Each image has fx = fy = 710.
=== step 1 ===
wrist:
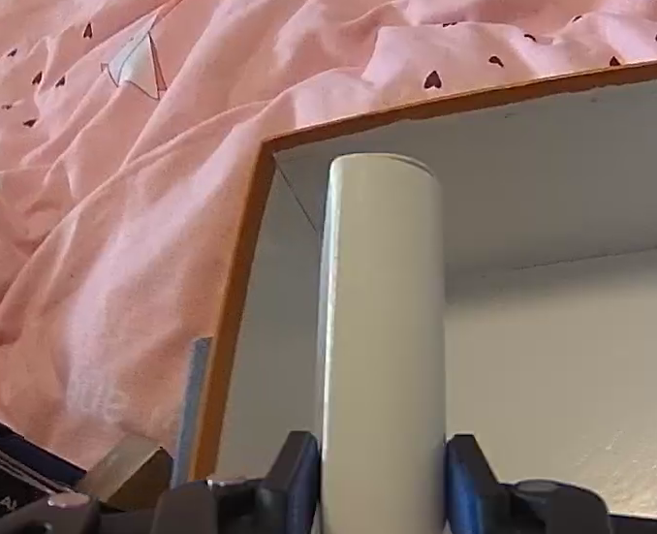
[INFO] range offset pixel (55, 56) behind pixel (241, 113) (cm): 16.4
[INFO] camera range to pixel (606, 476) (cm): 27.6
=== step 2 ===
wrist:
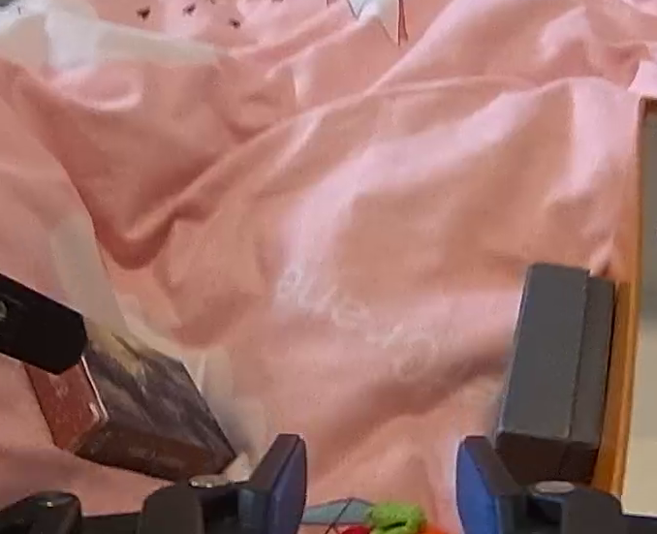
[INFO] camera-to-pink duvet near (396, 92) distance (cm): 41.2
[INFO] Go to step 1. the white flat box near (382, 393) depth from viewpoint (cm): 12.7
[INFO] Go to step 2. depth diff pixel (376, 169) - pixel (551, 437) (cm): 16.2
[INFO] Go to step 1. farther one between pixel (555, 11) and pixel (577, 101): pixel (555, 11)
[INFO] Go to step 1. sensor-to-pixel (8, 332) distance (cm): 41.5
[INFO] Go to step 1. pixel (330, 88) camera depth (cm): 42.2
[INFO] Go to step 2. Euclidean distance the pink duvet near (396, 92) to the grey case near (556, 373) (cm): 23.2
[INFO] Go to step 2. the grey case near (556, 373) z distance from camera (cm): 22.7
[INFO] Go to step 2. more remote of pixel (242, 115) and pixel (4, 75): pixel (242, 115)
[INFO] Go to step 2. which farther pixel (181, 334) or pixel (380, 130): pixel (380, 130)
